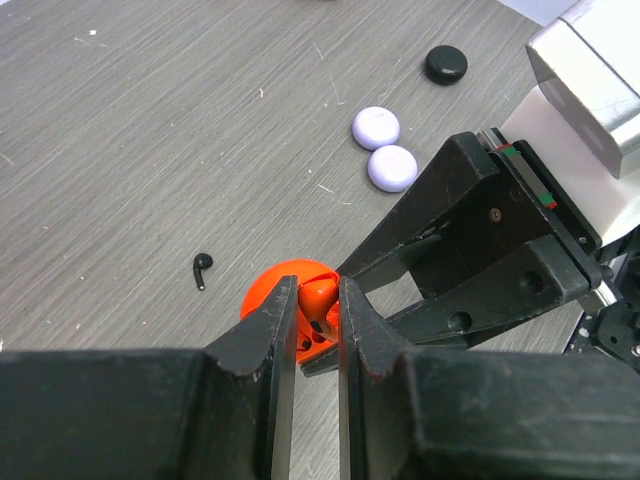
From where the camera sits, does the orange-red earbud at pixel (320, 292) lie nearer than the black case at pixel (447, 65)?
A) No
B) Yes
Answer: B
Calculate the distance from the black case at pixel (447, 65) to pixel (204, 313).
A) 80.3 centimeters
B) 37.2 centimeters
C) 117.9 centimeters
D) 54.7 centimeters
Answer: B
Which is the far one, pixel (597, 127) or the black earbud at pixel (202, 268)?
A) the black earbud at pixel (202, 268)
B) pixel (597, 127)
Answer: A
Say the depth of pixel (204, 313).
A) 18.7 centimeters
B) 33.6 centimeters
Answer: B
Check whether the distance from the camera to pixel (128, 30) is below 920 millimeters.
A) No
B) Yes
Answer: B
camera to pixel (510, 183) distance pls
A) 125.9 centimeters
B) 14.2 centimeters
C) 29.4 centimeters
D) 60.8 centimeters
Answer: B
